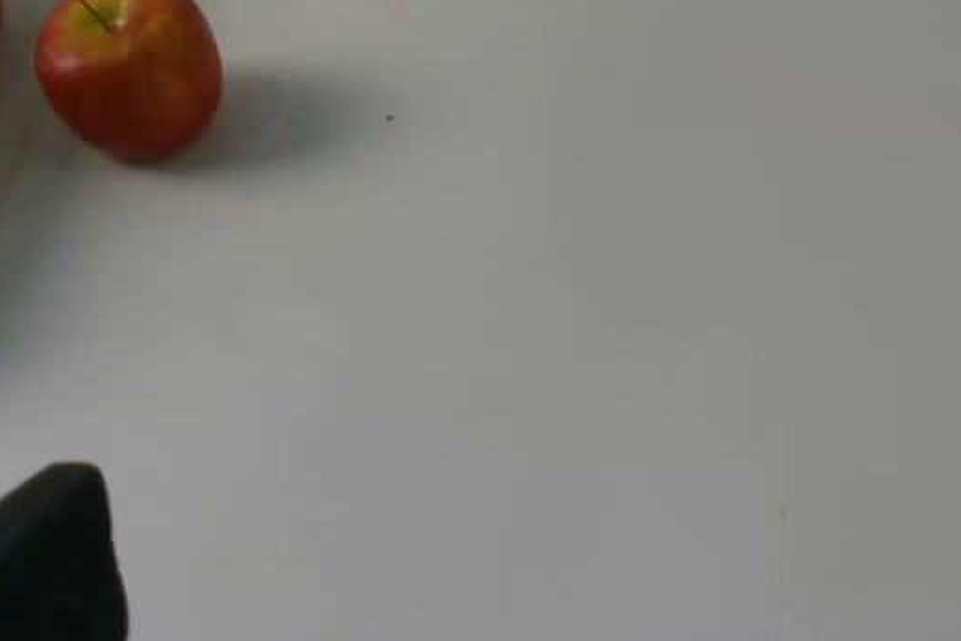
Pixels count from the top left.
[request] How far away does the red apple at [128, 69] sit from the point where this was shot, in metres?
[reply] 0.488 m
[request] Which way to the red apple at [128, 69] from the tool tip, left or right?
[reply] left
